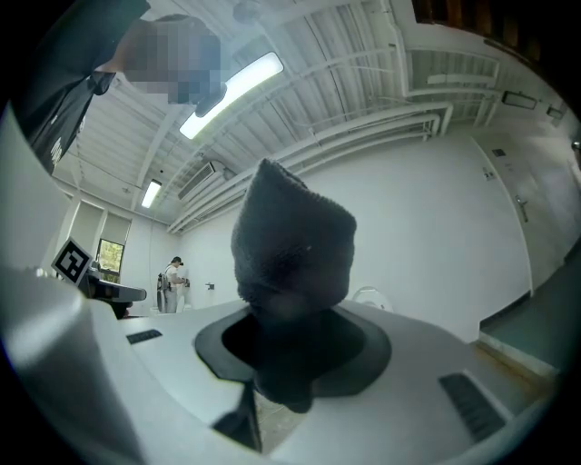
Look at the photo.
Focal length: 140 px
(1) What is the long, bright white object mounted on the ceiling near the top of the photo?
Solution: A ceiling light fixture
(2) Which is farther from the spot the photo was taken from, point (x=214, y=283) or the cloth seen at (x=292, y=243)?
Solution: point (x=214, y=283)
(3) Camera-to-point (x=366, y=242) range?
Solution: 124.6 centimetres
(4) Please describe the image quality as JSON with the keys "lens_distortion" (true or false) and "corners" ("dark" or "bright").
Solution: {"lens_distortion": true, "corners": "dark"}
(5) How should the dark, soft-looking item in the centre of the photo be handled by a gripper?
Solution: Grip a fold of the fabric firmly and lift it slowly so that it does not slip or snag.
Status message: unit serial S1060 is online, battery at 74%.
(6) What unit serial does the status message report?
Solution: S1060
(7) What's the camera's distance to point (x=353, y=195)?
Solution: 143.3 centimetres
